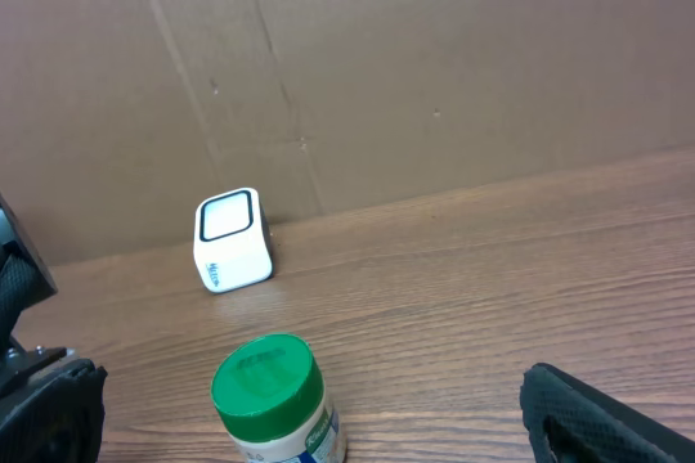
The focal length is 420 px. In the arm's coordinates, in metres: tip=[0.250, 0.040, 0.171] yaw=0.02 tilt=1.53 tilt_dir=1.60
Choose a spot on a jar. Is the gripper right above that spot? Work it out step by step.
Jar: pixel (269, 387)
Spot straight below the gripper: below the picture
Error right in the picture: about -0.063 m
Error up in the picture: about 0.105 m
Picture right, in the arm's axes = (cos(yaw), sin(yaw)) = (cos(0.02), sin(0.02)) = (1.000, 0.020)
Picture up, in the arm's axes = (-sin(yaw), cos(yaw)) = (-0.020, 1.000)
Move = error right * picture right + error up * picture up = -0.063 * (1.000, 0.020) + 0.105 * (-0.020, 1.000) = (-0.065, 0.104) m
New position = tip + move = (0.250, 0.040) + (-0.065, 0.104) = (0.185, 0.144) m
Length of the move = sqrt((-0.065)^2 + 0.104^2) = 0.123 m
Lined up (within 0.02 m)? 0.123 >= 0.02, so no
